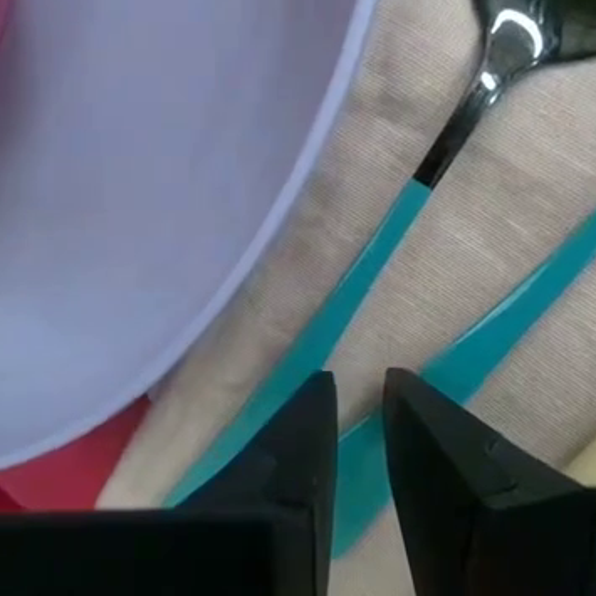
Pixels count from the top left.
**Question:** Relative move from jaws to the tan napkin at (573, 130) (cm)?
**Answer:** 3.7 centimeters to the right, 5.0 centimeters up and 0.6 centimeters forward to get there.

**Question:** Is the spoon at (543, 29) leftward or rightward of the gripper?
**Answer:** Should be right.

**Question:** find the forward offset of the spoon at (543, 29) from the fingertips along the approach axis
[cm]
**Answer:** About 1.0 centimeters, forward only.

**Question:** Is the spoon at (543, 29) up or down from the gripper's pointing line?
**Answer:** In the gripper frame, pointing straight at the spoon at (543, 29) requires the gripper to move up.

